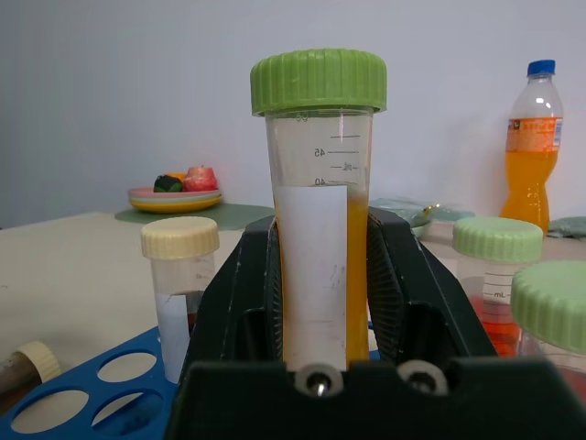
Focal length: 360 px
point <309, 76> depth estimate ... 7.4cm
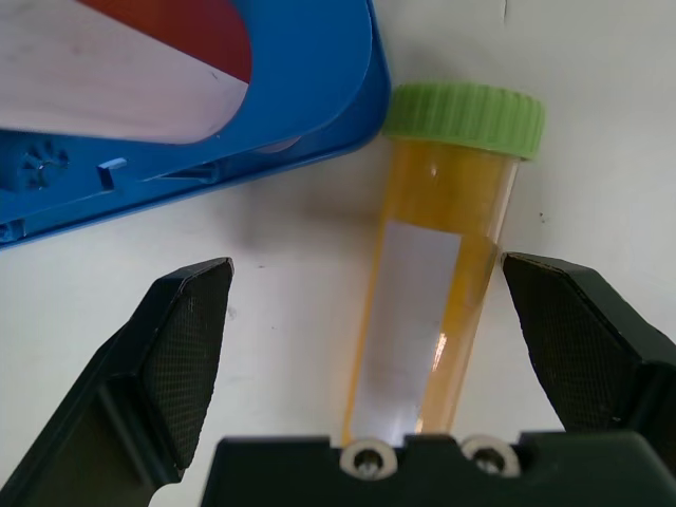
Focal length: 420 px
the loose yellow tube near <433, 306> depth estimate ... 9.8cm
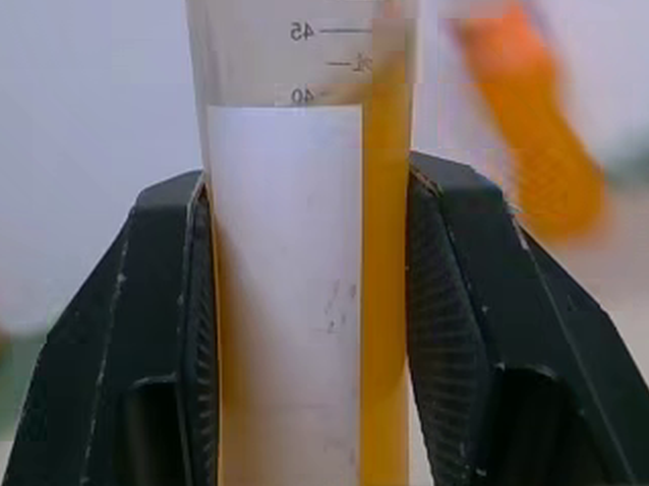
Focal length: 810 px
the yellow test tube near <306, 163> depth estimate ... 8.2cm
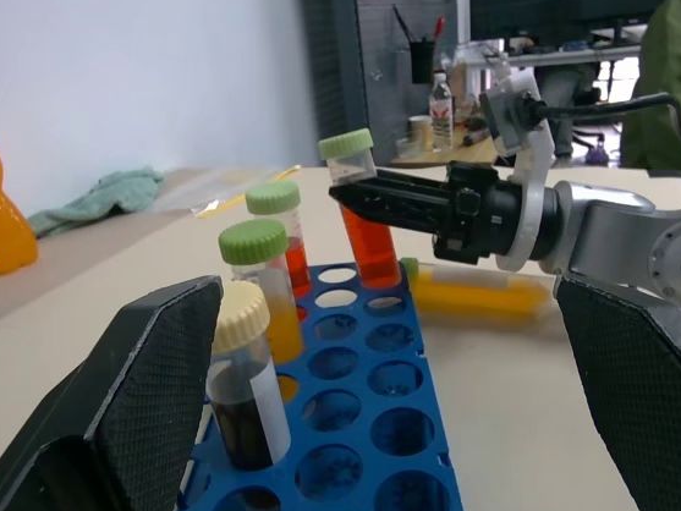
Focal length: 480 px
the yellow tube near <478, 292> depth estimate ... 34.8cm
